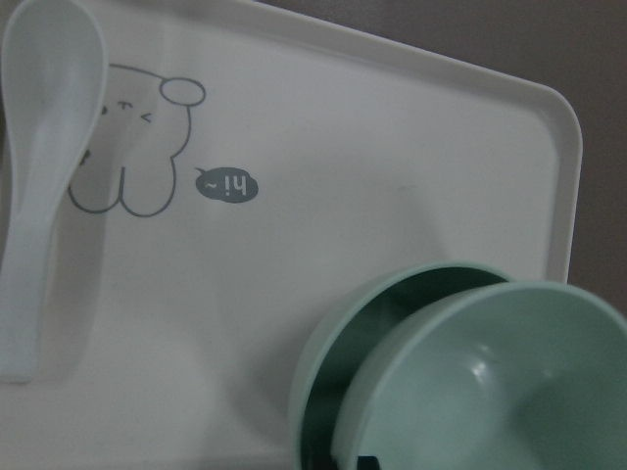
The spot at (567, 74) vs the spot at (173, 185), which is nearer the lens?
Closer: the spot at (173, 185)

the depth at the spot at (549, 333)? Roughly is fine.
It's about 7 inches away.

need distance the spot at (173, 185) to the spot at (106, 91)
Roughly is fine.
roughly 2 inches

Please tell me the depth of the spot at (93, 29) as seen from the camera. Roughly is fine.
Approximately 7 inches.

